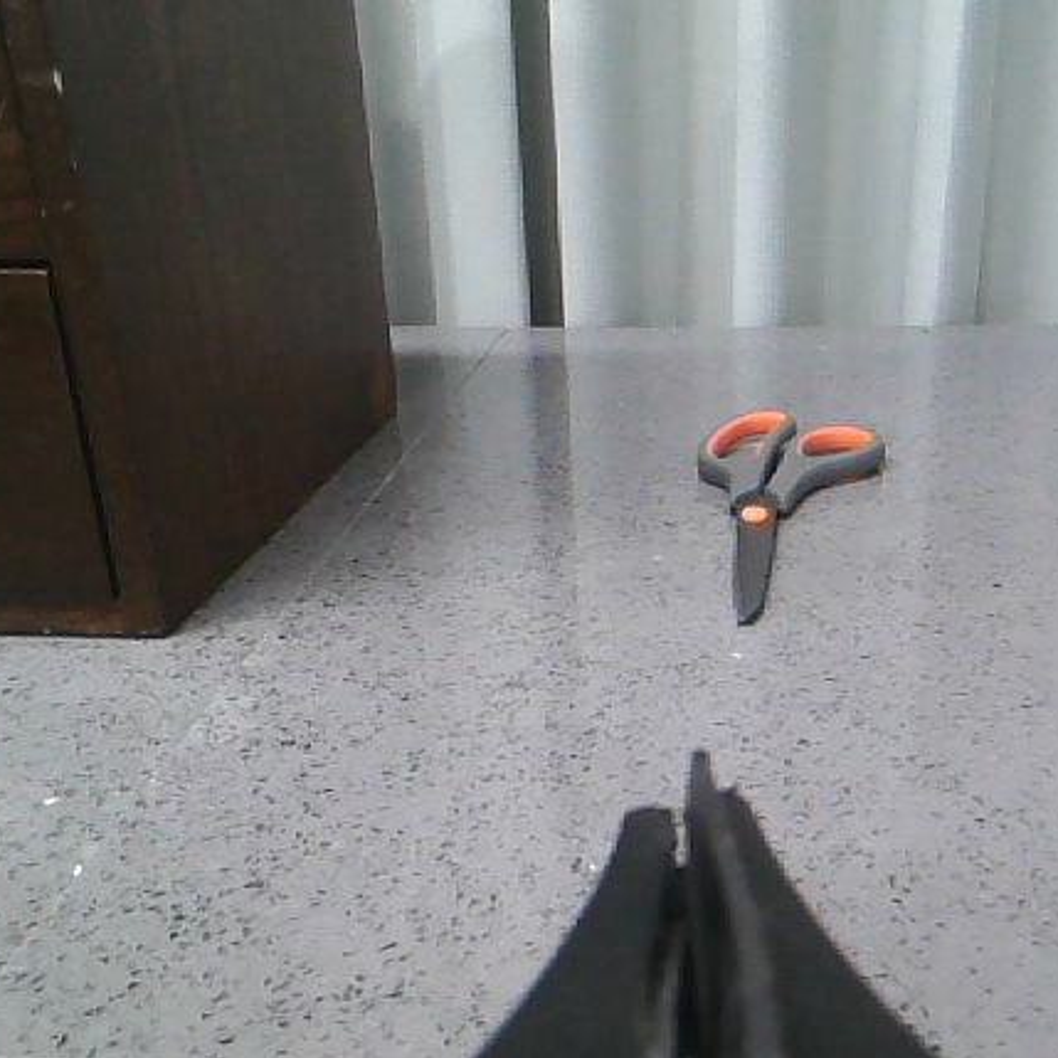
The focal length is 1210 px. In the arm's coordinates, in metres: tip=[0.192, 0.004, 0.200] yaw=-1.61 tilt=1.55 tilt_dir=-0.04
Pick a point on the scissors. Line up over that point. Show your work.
Scissors: at (765, 499)
Where the gripper would land: below the picture
Error right in the picture ~ 0.028 m
Error up in the picture ~ 0.354 m
Picture right, in the arm's axes = (cos(yaw), sin(yaw)) = (cos(-1.61), sin(-1.61)) = (-0.039, -0.999)
Picture up, in the arm's axes = (-sin(yaw), cos(yaw)) = (0.999, -0.039)
Move = error right * picture right + error up * picture up = 0.028 * (-0.039, -0.999) + 0.354 * (0.999, -0.039) = (0.353, -0.042) m
Target = tip + move = (0.192, 0.004) + (0.353, -0.042) = (0.545, -0.038) m
Distance to move = sqrt(0.353**2 + (-0.042)**2) = 0.355 m
Already lined up (within 0.02 m)? 0.355 >= 0.02, so no
